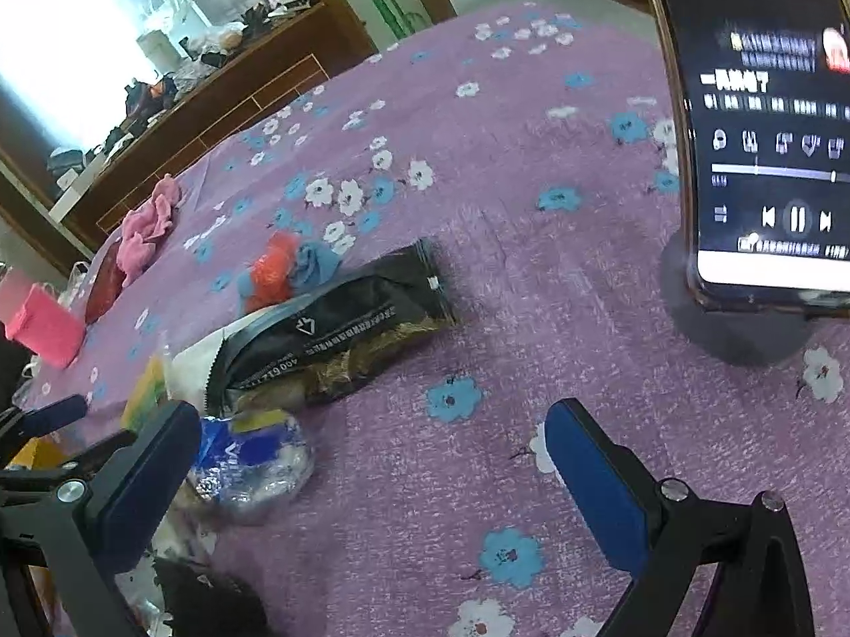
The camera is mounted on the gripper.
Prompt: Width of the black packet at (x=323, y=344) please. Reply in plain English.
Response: Probably around 5 cm.

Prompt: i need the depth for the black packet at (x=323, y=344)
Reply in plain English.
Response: The camera is 19 cm from the black packet at (x=323, y=344).

